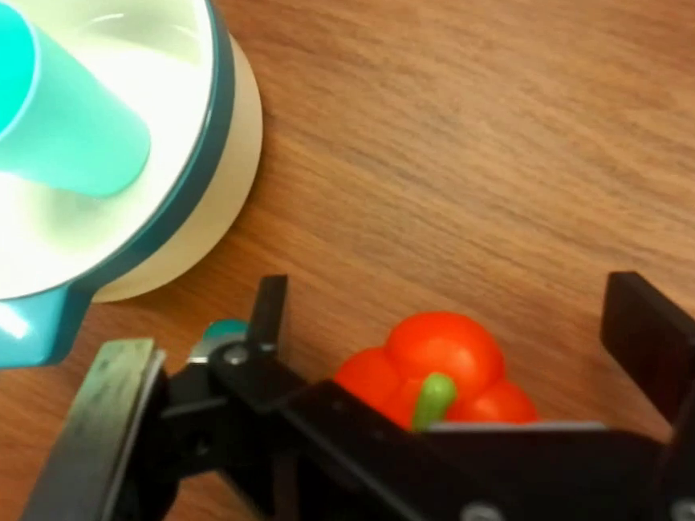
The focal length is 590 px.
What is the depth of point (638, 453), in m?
0.091
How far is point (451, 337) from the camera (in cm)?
16.0
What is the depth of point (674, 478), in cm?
7.5
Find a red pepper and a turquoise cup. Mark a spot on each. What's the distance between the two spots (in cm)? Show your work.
Red pepper: at (438, 347), depth ≈ 15.8 cm
Turquoise cup: at (57, 119), depth ≈ 16.9 cm
Gap in the image plane ≈ 12.5 cm
Depth gap = 16.9 - 15.8 = 1.1 cm
Total distance = √(gap in the image plane² + depth gap²) = √(12.5² + 1.1²) = 12.5 cm
